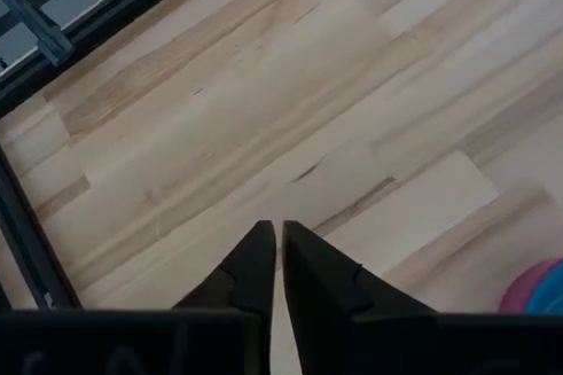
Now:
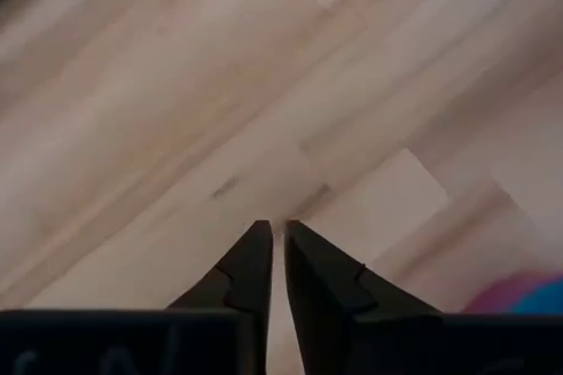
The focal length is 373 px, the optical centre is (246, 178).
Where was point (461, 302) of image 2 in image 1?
[506, 281]
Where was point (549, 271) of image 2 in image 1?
out of view
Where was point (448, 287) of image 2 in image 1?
[495, 268]
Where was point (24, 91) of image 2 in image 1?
[145, 89]
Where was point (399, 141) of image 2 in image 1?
[453, 144]
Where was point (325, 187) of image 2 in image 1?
[390, 178]
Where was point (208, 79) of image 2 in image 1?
[296, 88]
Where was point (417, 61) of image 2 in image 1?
[470, 82]
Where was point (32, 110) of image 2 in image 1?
[151, 104]
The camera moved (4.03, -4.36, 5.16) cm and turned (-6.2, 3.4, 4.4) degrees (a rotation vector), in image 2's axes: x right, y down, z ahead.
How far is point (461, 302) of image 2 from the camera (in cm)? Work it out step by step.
In image 1: (506, 281)
Lens distortion: small
With the camera's turn undone = (506, 281) rotated by (6.2, -3.4, -4.4) degrees = (475, 218)
Shift in y = 218 - 302 = -84 px
Pixels from centre = 218 - 178 = 40 px
Depth = (focal length · move down - pixels from centre · move ahead) / shift = (373 · (-4.36) - 40 · 5.16) / (-84) = (-1626.28 - 206.4) / (-84) = -1832.68 / (-84) = 21.8 cm
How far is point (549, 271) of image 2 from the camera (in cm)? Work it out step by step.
In image 1: out of view, so can't triangulate
Depth by eye ≈ 21.3 cm
